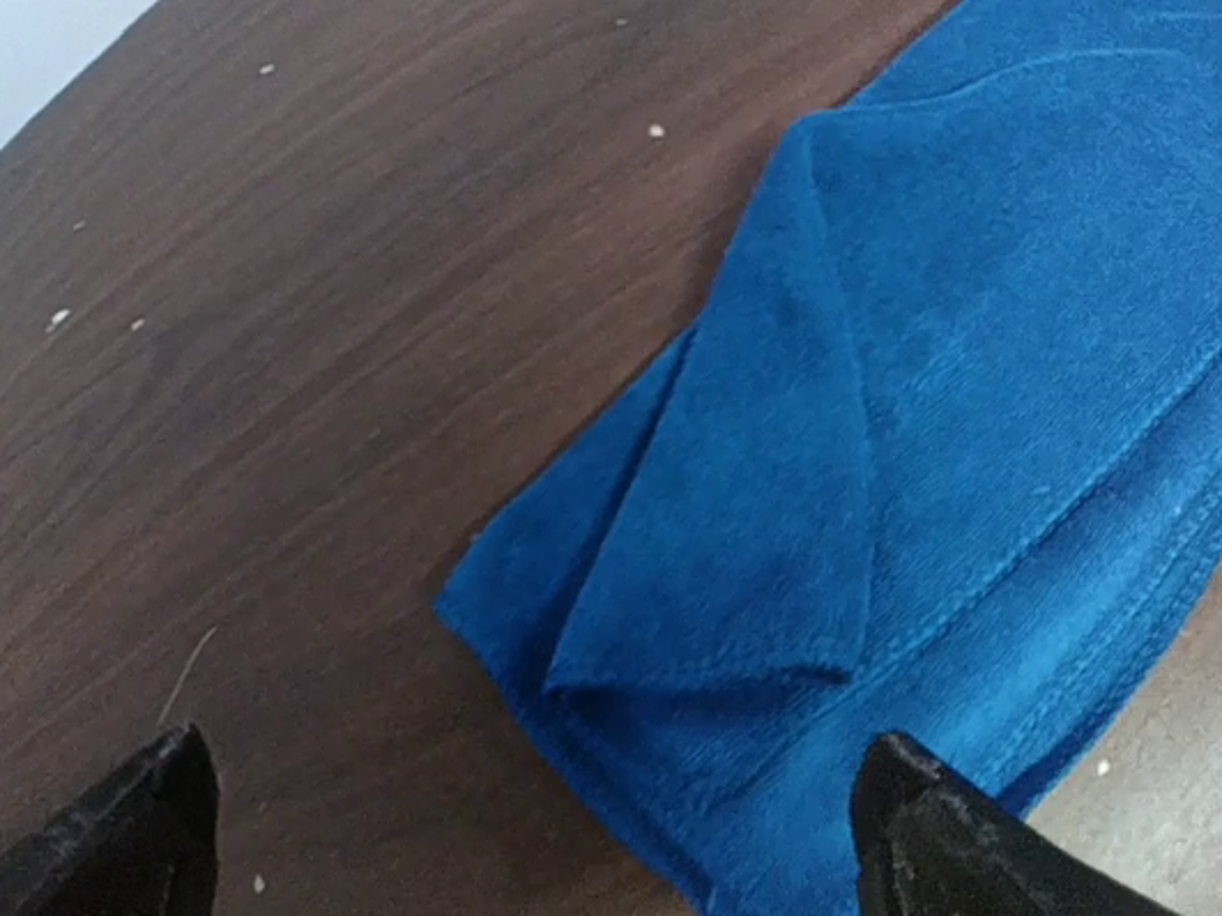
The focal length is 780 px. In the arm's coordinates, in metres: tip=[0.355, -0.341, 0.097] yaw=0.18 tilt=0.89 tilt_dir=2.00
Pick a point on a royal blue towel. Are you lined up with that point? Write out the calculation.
Royal blue towel: at (923, 495)
Spot straight below the gripper: (632, 760)
Gap right in the picture ≈ 0.070 m
Gap up in the picture ≈ 0.053 m
Picture right, in the arm's axes = (cos(yaw), sin(yaw)) = (cos(0.18), sin(0.18)) = (0.984, 0.179)
Picture up, in the arm's axes = (-sin(yaw), cos(yaw)) = (-0.179, 0.984)
Move = gap right * picture right + gap up * picture up = 0.070 * (0.984, 0.179) + 0.053 * (-0.179, 0.984) = (0.059, 0.065) m
Target = tip + move = (0.355, -0.341) + (0.059, 0.065) = (0.414, -0.276) m
Length of the move = sqrt(0.059^2 + 0.065^2) = 0.088 m
Lined up (within 0.02 m)? 0.088 >= 0.02, so no
